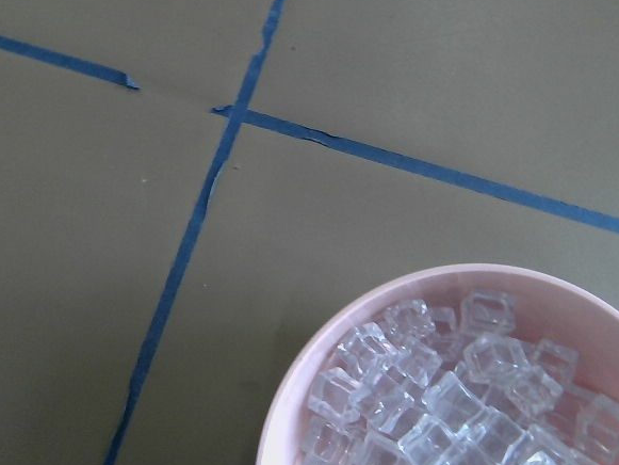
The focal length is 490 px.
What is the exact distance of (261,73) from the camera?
35.4 cm

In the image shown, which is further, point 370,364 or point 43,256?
point 43,256

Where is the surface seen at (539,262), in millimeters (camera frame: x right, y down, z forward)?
(152, 20, 326)

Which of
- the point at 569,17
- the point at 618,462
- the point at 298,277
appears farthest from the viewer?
the point at 569,17

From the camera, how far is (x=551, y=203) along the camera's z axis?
33.3 centimetres

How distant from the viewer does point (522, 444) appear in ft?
0.83

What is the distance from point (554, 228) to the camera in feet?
1.08

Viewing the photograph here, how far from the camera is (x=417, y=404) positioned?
0.851 feet

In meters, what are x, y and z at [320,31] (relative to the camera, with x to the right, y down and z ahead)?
(0.008, -0.145, 0.358)

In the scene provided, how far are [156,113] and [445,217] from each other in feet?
0.71

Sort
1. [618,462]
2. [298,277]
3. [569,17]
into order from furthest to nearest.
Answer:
1. [569,17]
2. [298,277]
3. [618,462]

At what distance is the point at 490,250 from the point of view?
0.33 meters

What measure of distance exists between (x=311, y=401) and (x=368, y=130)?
184mm

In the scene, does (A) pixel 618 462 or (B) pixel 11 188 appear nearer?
(A) pixel 618 462

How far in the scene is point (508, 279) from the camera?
0.23m

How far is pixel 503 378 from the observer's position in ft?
0.86

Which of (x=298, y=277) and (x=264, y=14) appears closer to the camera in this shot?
(x=298, y=277)

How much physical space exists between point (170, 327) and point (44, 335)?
3.39 inches

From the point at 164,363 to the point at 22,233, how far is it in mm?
135

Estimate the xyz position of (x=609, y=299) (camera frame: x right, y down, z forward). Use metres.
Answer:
(0.196, 0.043, 0.322)

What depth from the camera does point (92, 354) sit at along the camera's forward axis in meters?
0.33

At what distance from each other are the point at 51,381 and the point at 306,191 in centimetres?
21.2

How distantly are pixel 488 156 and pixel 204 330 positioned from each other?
226 millimetres
